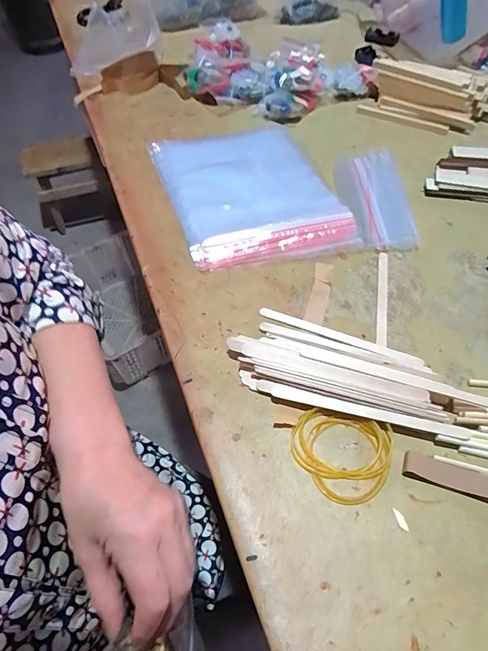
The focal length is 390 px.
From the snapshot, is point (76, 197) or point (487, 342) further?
point (76, 197)

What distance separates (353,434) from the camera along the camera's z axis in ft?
0.98

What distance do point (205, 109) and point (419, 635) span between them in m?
0.72

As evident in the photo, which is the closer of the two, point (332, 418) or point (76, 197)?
point (332, 418)

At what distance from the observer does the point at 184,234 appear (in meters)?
0.48

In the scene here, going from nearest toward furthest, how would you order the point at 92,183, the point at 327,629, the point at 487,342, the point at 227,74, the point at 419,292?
the point at 327,629
the point at 487,342
the point at 419,292
the point at 227,74
the point at 92,183

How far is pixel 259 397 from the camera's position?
0.32m

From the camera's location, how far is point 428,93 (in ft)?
2.08

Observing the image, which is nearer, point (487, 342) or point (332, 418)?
point (332, 418)

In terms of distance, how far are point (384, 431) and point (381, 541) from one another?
0.282ft

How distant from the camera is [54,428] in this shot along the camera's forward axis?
0.29 meters

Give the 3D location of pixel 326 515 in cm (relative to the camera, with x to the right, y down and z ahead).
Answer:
(5.9, 13.7, 25.7)

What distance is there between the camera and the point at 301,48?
0.73m

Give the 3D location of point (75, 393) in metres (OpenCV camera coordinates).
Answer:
(-0.136, 0.058, 0.319)

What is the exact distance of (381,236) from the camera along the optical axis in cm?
44.7

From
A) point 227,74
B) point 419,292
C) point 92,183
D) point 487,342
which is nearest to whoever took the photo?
point 487,342

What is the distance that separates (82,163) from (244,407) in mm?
1510

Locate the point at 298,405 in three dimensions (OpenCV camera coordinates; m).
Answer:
(0.046, 0.068, 0.314)

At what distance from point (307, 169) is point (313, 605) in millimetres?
494

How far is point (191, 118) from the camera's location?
661 mm

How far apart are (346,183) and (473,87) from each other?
0.27 metres

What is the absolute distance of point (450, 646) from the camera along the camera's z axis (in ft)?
0.66

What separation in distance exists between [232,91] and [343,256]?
15.35 inches
